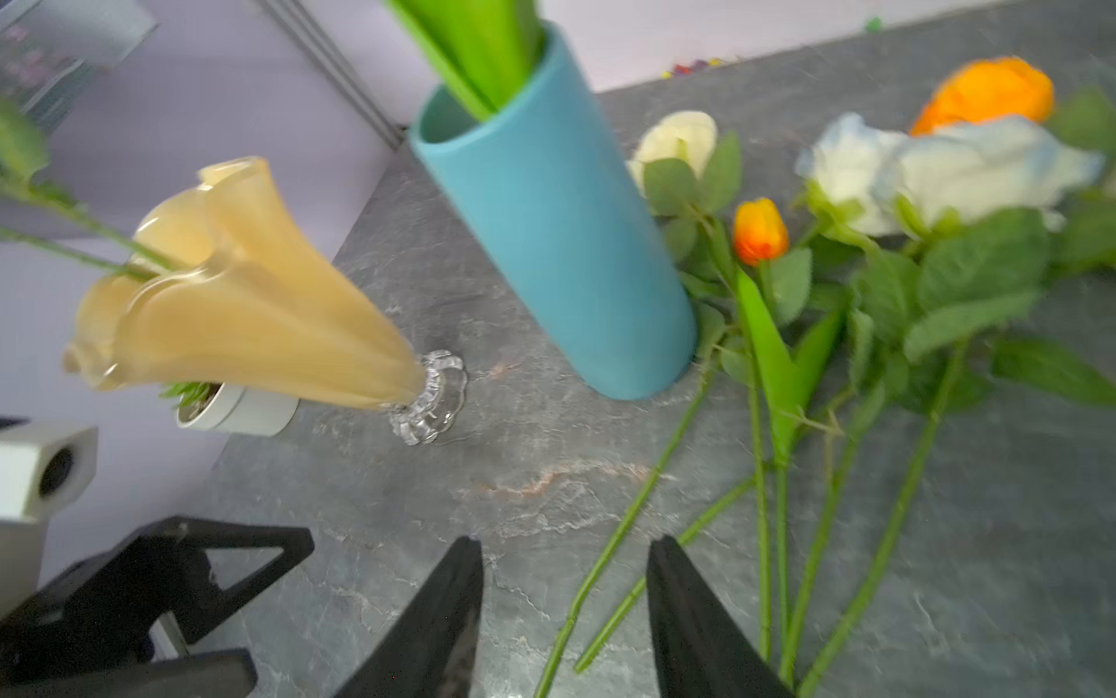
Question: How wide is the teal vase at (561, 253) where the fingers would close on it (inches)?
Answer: 2.9

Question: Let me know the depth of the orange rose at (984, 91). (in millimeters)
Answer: 235

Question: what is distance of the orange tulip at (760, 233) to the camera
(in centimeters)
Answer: 26.5

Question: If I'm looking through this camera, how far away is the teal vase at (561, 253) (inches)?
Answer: 6.8

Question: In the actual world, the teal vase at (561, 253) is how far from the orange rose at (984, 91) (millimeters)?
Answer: 283

